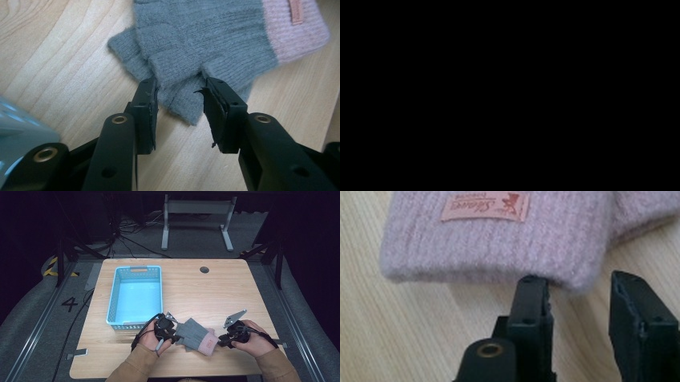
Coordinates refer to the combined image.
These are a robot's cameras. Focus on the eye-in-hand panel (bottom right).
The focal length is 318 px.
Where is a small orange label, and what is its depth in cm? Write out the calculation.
Pixel: (483, 207)
Endpoints: (446, 204), (527, 206)
Size in pixels = sqrt((527 - 446)^2 + (206 - 204)^2) = 81 px
Physical size: about 3.0 cm
Depth = focal length * physical size / size in pixels = 318 * 3.0 / 81 = 11.8 cm
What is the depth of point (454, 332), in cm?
13.7
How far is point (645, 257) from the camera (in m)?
0.13
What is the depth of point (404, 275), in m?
0.11
